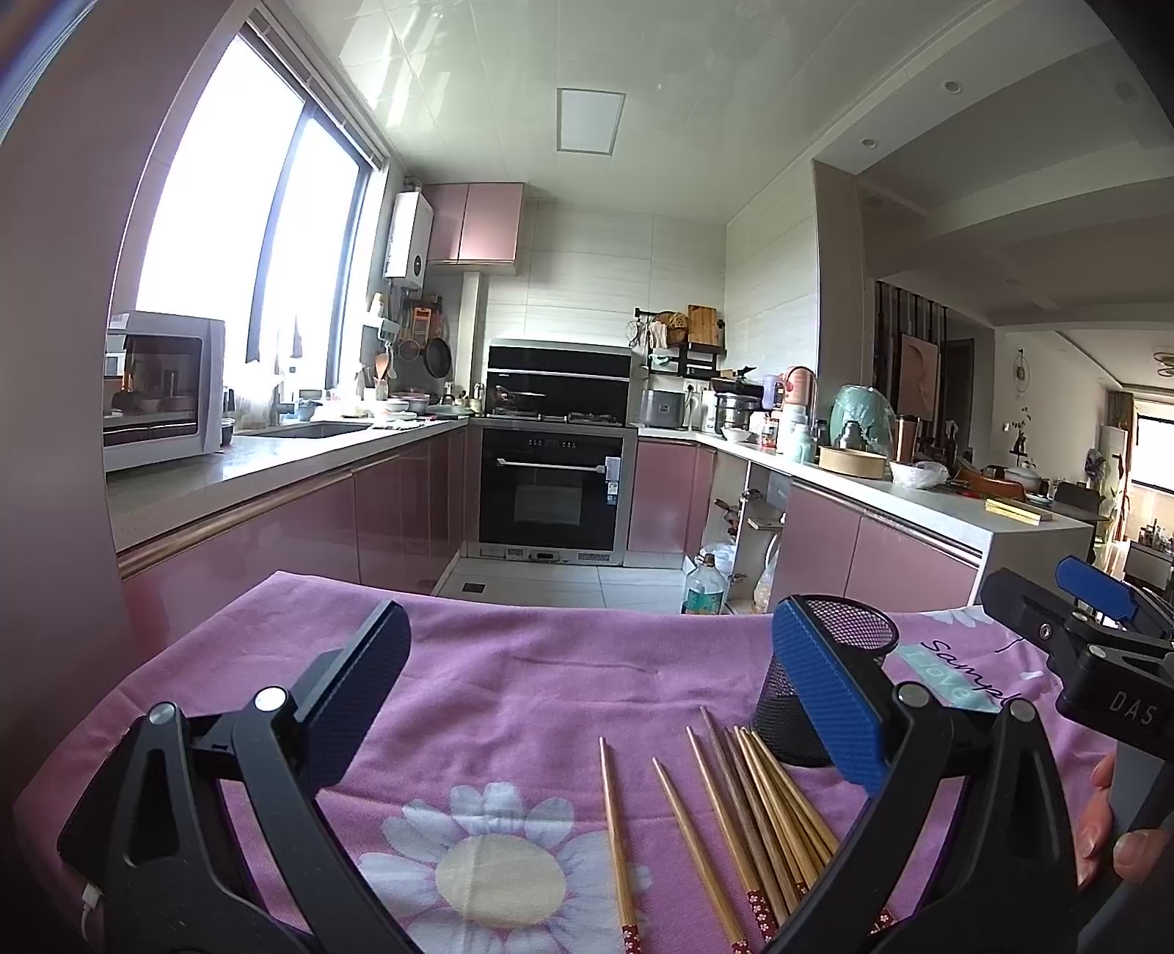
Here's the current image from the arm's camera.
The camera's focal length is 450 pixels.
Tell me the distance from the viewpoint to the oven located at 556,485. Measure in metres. Approx. 2.28 metres
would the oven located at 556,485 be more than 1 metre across No
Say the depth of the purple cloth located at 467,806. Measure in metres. Approx. 0.16 metres
